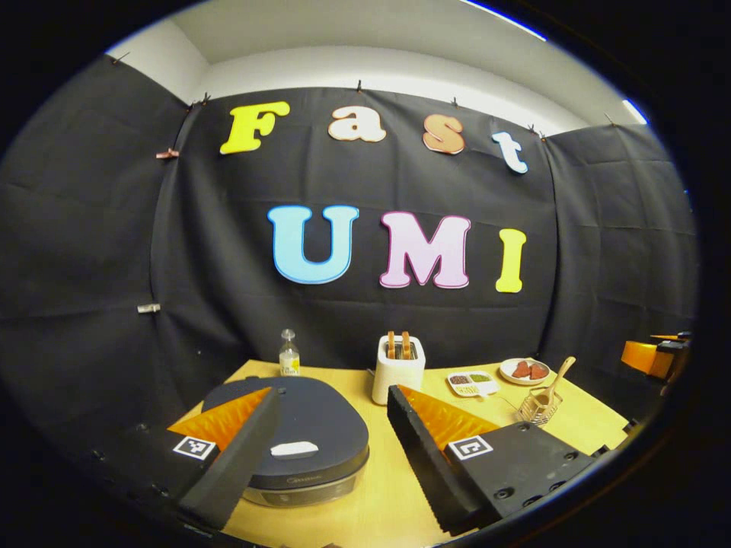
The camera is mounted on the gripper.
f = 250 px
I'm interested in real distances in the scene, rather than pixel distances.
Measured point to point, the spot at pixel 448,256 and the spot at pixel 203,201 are 100 centimeters apart.
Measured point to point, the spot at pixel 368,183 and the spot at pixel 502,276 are 68 centimeters apart.
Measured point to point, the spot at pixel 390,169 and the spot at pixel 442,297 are 59 centimeters apart.
